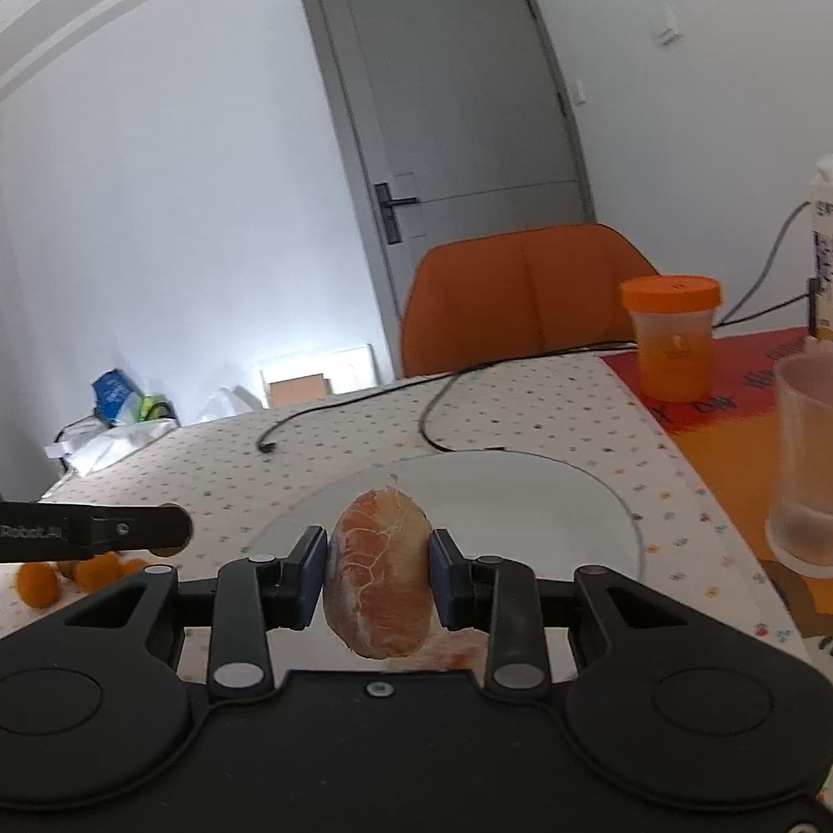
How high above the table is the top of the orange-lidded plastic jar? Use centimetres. 10.0 cm
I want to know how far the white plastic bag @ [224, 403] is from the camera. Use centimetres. 176.5 cm
